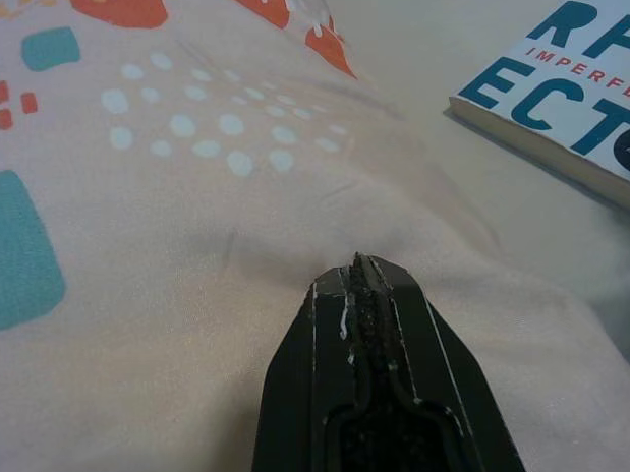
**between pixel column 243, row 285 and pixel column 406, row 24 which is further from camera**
pixel column 406, row 24

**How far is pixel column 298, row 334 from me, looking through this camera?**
8.0 cm

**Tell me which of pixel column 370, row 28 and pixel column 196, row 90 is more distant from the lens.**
pixel column 370, row 28

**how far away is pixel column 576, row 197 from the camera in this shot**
20.5 cm

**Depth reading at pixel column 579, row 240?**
19.4 cm

